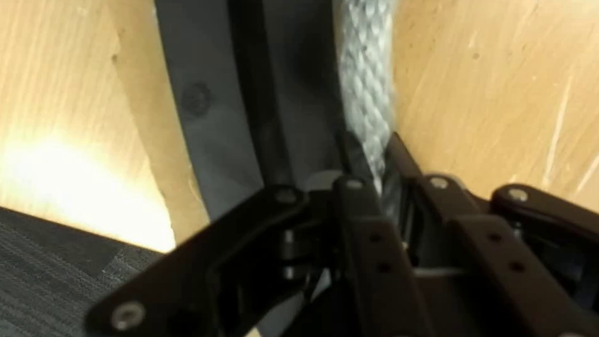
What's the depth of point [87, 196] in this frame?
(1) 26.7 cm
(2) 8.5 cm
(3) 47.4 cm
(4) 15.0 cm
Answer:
1
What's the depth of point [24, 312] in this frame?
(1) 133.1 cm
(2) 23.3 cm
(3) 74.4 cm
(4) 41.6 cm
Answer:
1
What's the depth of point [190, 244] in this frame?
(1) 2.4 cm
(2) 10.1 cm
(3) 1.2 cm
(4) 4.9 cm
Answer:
2
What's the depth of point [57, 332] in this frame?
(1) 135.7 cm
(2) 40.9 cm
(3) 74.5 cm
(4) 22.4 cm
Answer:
1
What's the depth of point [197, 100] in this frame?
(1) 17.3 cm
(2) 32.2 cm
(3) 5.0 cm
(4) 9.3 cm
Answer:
1
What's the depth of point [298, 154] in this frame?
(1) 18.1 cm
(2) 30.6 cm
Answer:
1
